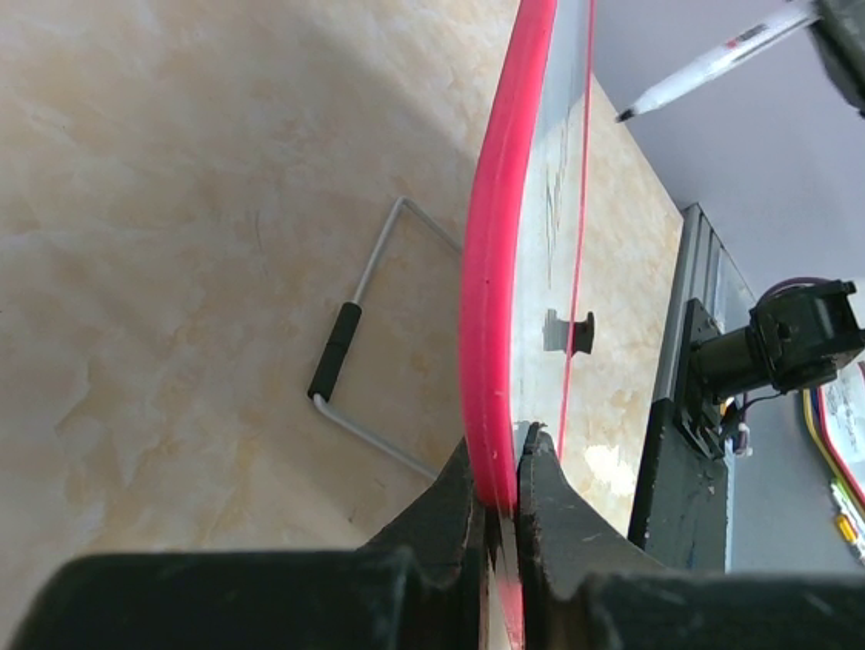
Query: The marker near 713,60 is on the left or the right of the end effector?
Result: Right.
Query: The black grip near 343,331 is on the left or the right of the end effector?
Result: Left.
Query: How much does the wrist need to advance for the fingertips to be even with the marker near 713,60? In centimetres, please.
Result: Approx. 14.1 centimetres.
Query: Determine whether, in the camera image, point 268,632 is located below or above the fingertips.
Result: Below.
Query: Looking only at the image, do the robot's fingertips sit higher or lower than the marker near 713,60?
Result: Lower.
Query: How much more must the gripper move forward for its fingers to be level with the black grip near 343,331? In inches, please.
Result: Approx. 4.4 inches.
